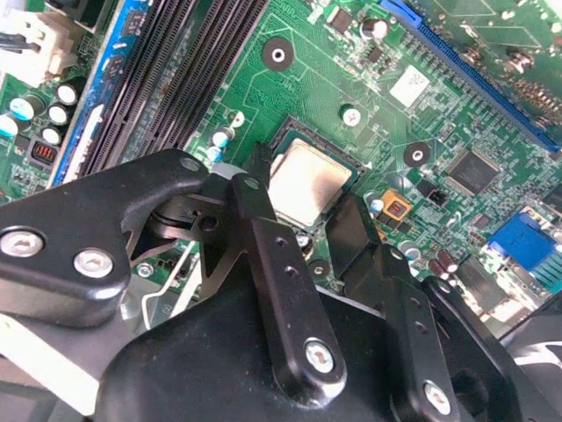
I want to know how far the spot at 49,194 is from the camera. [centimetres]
Maybe 7.2 centimetres.

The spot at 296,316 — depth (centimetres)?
It's 7.0 centimetres away.

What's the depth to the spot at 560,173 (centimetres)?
I'd estimate 16.6 centimetres.

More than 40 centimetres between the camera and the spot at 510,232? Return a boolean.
False

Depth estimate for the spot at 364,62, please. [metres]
I'd estimate 0.134 metres.

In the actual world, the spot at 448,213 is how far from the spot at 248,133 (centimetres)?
I get 10.6 centimetres.

